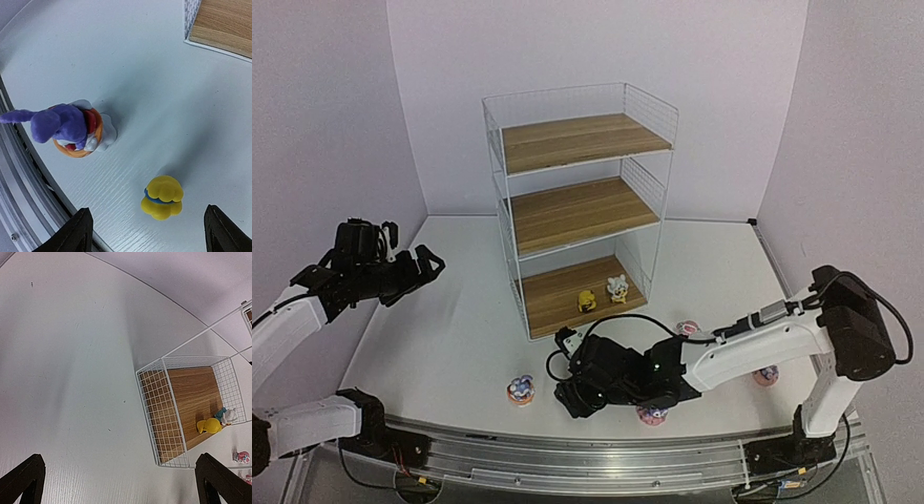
To be in line with the purple bunny at (69, 128), the fingertips should slide 5.1 cm left.
Lining my fingers up with the small yellow toy at (163, 196) takes a sideways move of 1.1 cm right.
In the gripper's forward direction, the gap from the tips to the purple bunny at (69, 128) measures 3.8 cm.
Judging by the wrist camera, the tool tip reaches alignment with the purple bunny at (69, 128) by moving up.
